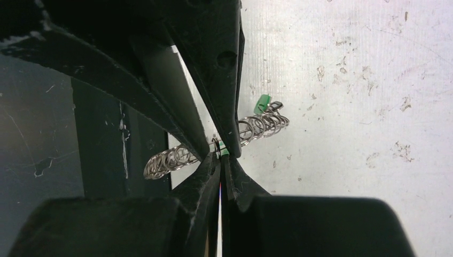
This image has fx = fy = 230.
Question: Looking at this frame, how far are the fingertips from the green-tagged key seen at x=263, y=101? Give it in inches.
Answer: Roughly 7.8 inches.

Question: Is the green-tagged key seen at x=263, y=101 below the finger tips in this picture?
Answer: No.

